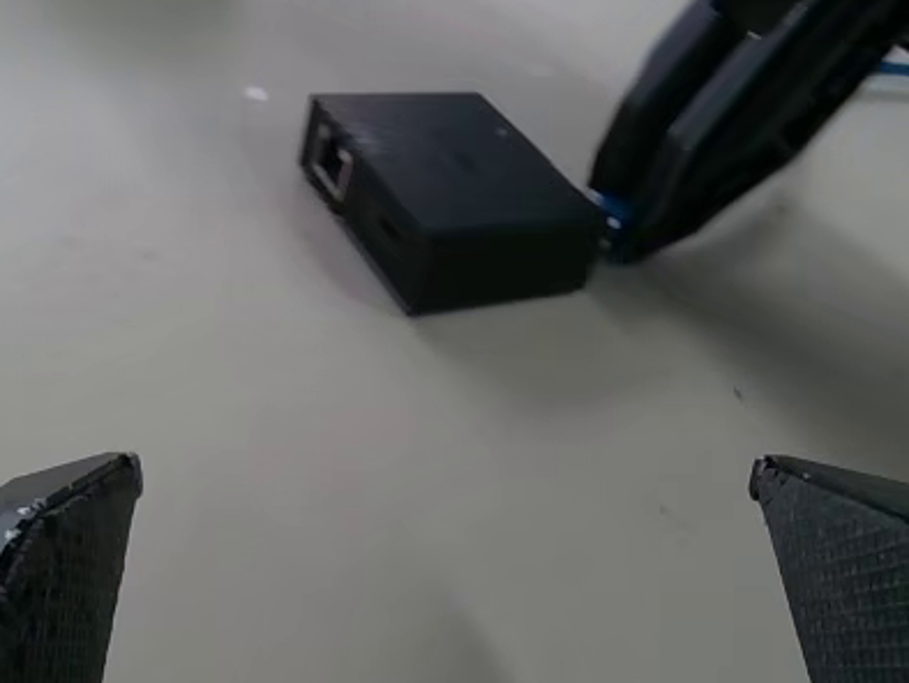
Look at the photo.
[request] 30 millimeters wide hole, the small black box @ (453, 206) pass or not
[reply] no
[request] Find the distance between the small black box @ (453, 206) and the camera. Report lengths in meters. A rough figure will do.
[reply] Close to 0.18 meters.
